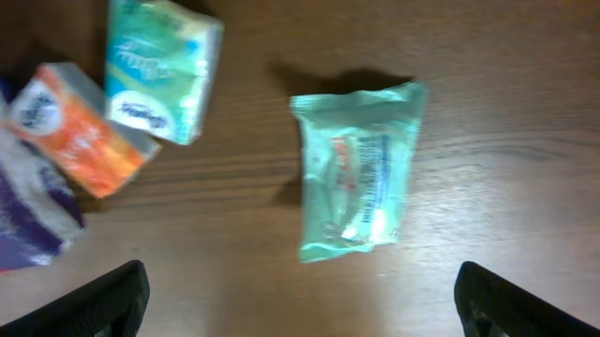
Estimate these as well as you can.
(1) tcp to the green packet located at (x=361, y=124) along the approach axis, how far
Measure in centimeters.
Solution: 10.5 centimeters
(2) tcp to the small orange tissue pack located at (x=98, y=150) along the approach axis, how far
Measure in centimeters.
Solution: 10.4 centimeters
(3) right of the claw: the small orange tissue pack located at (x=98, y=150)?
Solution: Nope
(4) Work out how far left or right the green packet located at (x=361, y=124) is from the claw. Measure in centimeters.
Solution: 3.8 centimeters to the right
